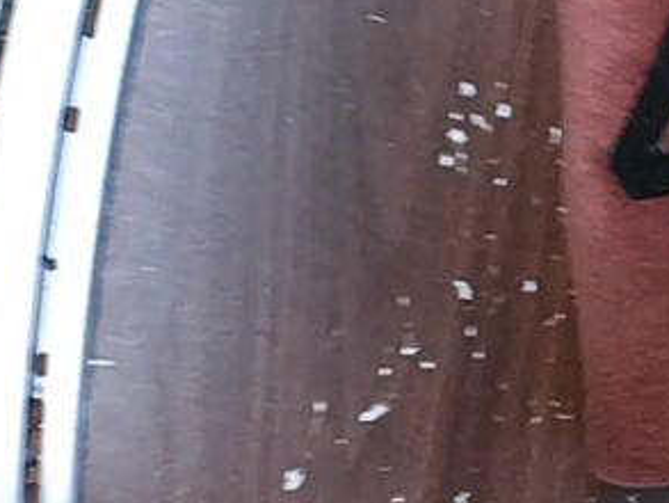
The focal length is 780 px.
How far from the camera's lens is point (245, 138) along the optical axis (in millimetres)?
232

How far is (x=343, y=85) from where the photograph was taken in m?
0.233

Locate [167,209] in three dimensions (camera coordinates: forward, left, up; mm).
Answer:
(231, 50, 12)

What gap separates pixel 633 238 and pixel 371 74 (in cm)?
9.3

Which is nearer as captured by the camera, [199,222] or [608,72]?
[608,72]

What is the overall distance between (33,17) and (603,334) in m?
0.197

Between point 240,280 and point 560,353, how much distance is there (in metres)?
0.102

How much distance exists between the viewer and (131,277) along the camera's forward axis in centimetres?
23.1

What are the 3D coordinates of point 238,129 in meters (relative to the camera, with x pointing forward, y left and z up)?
(0.232, 0.029, 0.037)

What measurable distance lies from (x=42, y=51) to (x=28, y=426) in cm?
11.7

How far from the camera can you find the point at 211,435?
9.18 inches

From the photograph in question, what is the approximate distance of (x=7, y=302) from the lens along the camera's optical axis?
0.230 m

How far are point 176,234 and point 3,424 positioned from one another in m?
0.085

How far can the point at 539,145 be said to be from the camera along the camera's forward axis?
0.771 ft

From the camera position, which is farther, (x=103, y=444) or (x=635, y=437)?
(x=103, y=444)

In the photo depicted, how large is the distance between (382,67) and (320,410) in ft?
0.349

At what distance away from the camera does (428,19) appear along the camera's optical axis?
9.18 inches

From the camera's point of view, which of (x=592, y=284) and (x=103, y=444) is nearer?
(x=592, y=284)

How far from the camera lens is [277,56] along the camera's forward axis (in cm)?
23.2

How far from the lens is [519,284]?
23.6cm

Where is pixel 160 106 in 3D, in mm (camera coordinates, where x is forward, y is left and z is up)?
(231, 54, 43)
